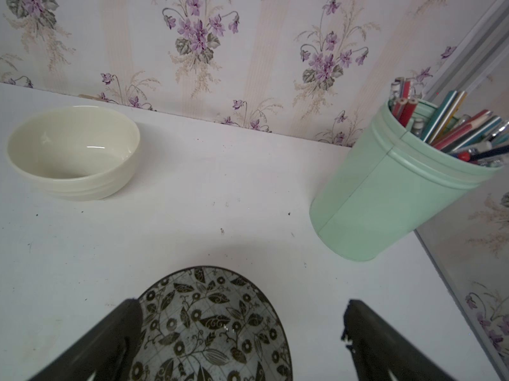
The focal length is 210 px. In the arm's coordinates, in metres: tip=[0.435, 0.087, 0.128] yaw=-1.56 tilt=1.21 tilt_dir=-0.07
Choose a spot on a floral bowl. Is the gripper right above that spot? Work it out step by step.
Floral bowl: pixel (212, 331)
Going straight down, the gripper lands at: (212, 351)
Offset right in the picture ≈ -0.002 m
Offset up in the picture ≈ 0.013 m
Picture right, in the arm's axes = (cos(yaw), sin(yaw)) = (cos(-1.56), sin(-1.56)) = (0.011, -1.000)
Picture up, in the arm's axes = (-sin(yaw), cos(yaw)) = (1.000, 0.011)
Move = offset right × picture right + offset up × picture up = -0.002 × (0.011, -1.000) + 0.013 × (1.000, 0.011) = (0.013, 0.002) m
Goal = tip + move = (0.435, 0.087) + (0.013, 0.002) = (0.448, 0.089) m
Distance to move = √(0.013² + 0.002²) = 0.013 m
Lined up (within 0.02 m)? 0.013 < 0.02, so yes
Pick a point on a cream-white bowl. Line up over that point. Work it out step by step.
Cream-white bowl: pixel (72, 148)
Going straight down, the gripper lands at: (212, 351)
Offset right in the picture ≈ -0.196 m
Offset up in the picture ≈ 0.189 m
Picture right, in the arm's axes = (cos(yaw), sin(yaw)) = (cos(-1.56), sin(-1.56)) = (0.011, -1.000)
Picture up, in the arm's axes = (-sin(yaw), cos(yaw)) = (1.000, 0.011)
Move = offset right × picture right + offset up × picture up = -0.196 × (0.011, -1.000) + 0.189 × (1.000, 0.011) = (0.187, 0.198) m
Goal = tip + move = (0.435, 0.087) + (0.187, 0.198) = (0.622, 0.285) m
Distance to move = √(0.187² + 0.198²) = 0.272 m
Lined up before moving (within 0.02 m)? 0.272 ≥ 0.02, so no
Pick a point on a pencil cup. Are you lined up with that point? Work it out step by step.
Pencil cup: pixel (396, 181)
Going straight down, the gripper lands at: (212, 351)
Offset right in the picture ≈ 0.141 m
Offset up in the picture ≈ 0.106 m
Picture right, in the arm's axes = (cos(yaw), sin(yaw)) = (cos(-1.56), sin(-1.56)) = (0.011, -1.000)
Picture up, in the arm's axes = (-sin(yaw), cos(yaw)) = (1.000, 0.011)
Move = offset right × picture right + offset up × picture up = 0.141 × (0.011, -1.000) + 0.106 × (1.000, 0.011) = (0.108, -0.140) m
Goal = tip + move = (0.435, 0.087) + (0.108, -0.140) = (0.543, -0.053) m
Distance to move = √(0.108² + (-0.140)²) = 0.177 m
Lined up (within 0.02 m)? 0.177 ≥ 0.02, so no
